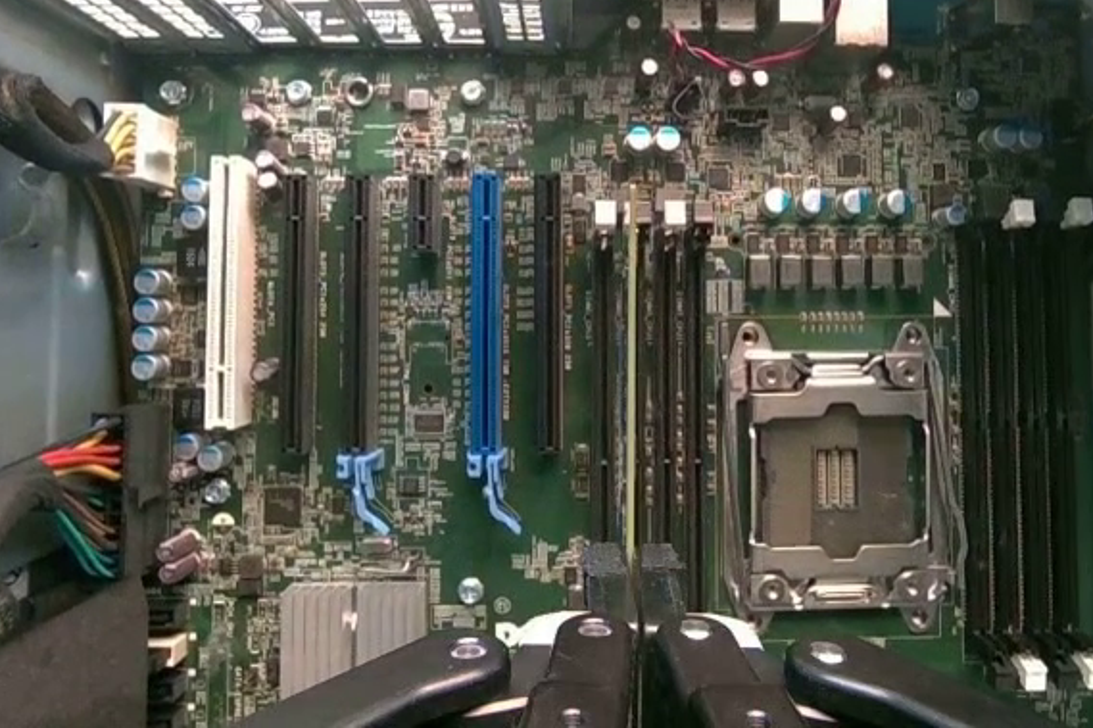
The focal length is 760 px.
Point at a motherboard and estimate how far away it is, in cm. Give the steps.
Location: (490, 315)
Opposite edges: (145, 390), (1061, 356)
Apparent size = sqrt((1061 - 145)**2 + (390 - 356)**2) = 917 px
True size ~ 31.0 cm
Depth = focal length * true size / apparent size = 760 * 31.0 / 917 = 25.7 cm
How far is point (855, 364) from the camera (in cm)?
25.5
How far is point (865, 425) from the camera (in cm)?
25.4
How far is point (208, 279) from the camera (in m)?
0.251
